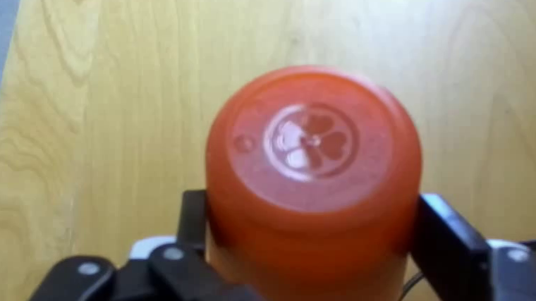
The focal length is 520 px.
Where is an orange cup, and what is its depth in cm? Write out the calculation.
Pixel: (312, 156)
Endpoints: (206, 182), (414, 212)
Apparent size = √((414 - 206)² + (212 - 182)²) = 210 px
Physical size ≈ 5.4 cm
Distance = focal length × physical size / apparent size = 520 × 5.4 / 210 = 13.4 cm
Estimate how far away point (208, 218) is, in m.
0.148
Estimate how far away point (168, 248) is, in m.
0.123
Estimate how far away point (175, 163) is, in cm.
29.5
